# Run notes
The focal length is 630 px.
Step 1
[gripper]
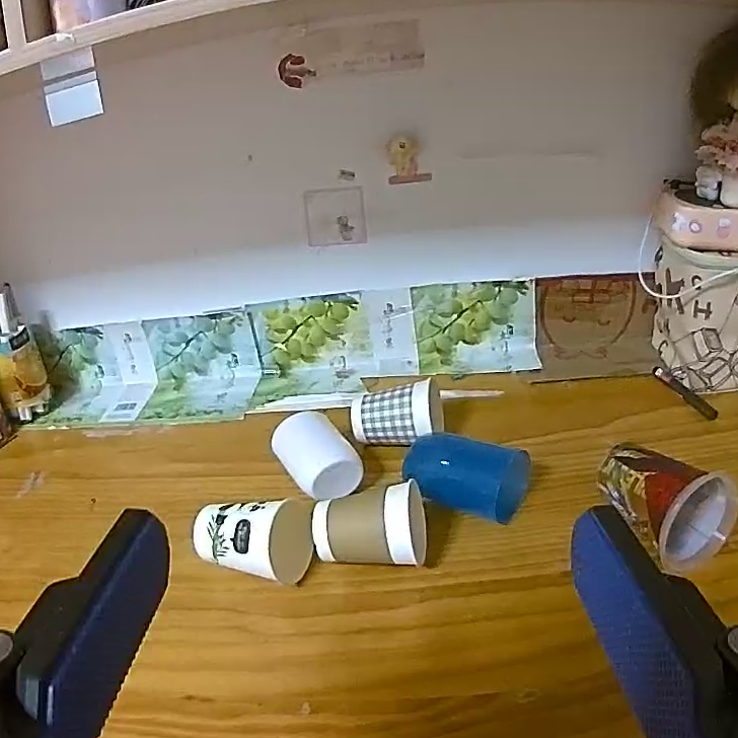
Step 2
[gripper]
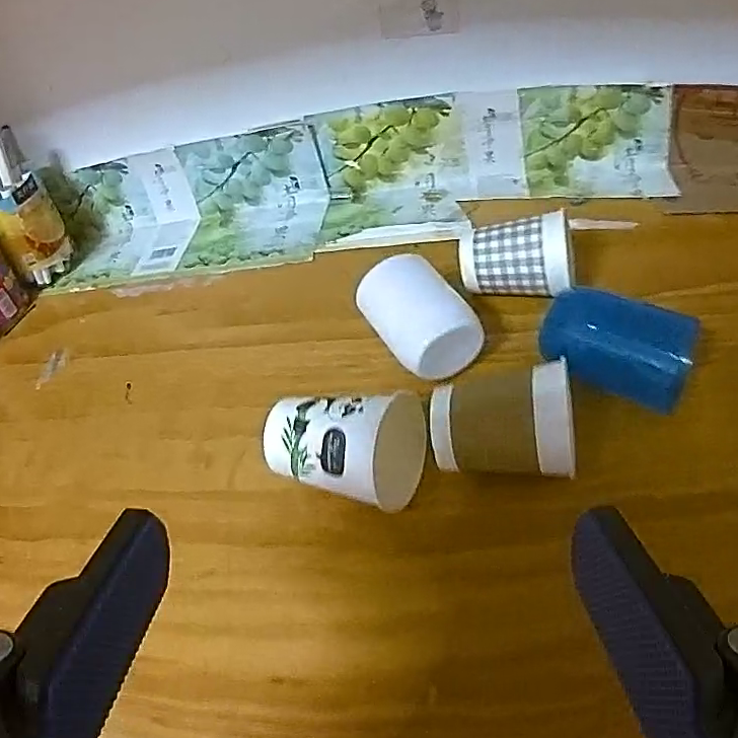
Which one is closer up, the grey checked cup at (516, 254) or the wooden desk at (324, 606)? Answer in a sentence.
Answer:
Between the grey checked cup at (516, 254) and the wooden desk at (324, 606), the one more in the foreground is the wooden desk.
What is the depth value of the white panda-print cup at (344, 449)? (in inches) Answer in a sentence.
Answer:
The range from the camera to the white panda-print cup at (344, 449) is 13.8 inches.
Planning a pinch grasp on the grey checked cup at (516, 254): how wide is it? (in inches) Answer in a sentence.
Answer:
In reality, the grey checked cup at (516, 254) is 2.3 inches wide.
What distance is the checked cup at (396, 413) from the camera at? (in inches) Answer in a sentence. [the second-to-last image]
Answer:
From where the picture was taken, the checked cup at (396, 413) is about 24.3 inches away.
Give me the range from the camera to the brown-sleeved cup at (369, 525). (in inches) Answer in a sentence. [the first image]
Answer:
The range from the camera to the brown-sleeved cup at (369, 525) is 18.7 inches.
